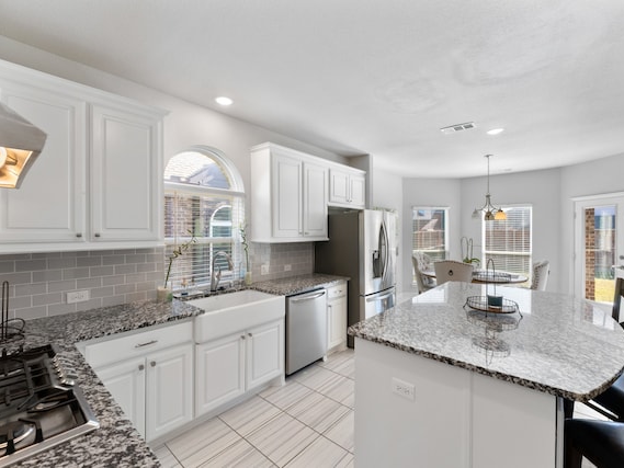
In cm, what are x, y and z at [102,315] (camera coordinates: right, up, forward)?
(-145, -56, 205)

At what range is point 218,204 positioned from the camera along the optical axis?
3.14 metres

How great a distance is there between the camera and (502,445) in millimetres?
1139

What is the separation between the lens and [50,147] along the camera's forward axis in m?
1.78

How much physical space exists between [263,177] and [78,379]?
2417 mm

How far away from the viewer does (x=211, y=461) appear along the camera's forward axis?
1961 mm

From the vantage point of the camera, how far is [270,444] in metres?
2.13

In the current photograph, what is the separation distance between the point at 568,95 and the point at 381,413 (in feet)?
10.0

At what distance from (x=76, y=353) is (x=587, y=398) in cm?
208

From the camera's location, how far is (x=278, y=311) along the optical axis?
2793 mm

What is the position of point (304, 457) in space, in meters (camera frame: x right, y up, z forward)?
(-0.05, -1.51, 2.00)

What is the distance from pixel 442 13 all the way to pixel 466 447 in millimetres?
2131

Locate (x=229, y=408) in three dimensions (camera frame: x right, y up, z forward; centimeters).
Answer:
(-70, -148, 252)

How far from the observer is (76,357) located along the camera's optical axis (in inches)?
53.5

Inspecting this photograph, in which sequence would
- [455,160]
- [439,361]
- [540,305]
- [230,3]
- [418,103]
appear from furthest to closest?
1. [455,160]
2. [418,103]
3. [540,305]
4. [230,3]
5. [439,361]

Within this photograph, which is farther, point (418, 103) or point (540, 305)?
point (418, 103)

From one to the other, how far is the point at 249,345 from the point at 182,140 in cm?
196

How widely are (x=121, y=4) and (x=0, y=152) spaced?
101cm

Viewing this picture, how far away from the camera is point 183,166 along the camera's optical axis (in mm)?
2856

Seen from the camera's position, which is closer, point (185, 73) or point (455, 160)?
point (185, 73)

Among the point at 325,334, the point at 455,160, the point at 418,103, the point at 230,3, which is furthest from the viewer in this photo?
the point at 455,160

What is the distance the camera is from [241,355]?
8.18 feet

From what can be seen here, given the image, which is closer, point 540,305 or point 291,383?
point 540,305
